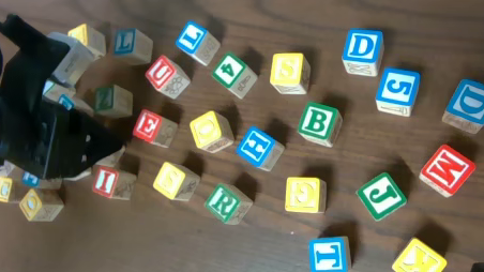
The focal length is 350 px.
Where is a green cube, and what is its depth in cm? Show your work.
Position in the image: (380, 194)
Edges: (371, 180), (392, 212)
Span in pixels = √((392 − 371)² + (212 − 180)²) = 38 px
True span ≈ 3.1 cm
Depth = focal length × true span / span in pixels = 350 × 3.1 / 38 = 28.6 cm
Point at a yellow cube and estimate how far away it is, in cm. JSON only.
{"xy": [418, 267], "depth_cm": 26.7}
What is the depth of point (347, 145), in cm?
32.8
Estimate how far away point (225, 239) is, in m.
0.358
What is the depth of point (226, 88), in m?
0.380
